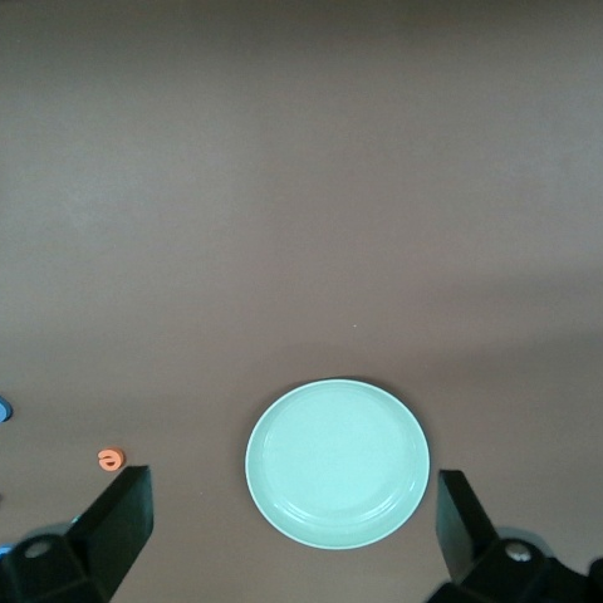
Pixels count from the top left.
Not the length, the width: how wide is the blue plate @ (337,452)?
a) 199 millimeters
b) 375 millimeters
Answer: a
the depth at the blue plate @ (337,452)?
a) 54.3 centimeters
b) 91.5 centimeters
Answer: a
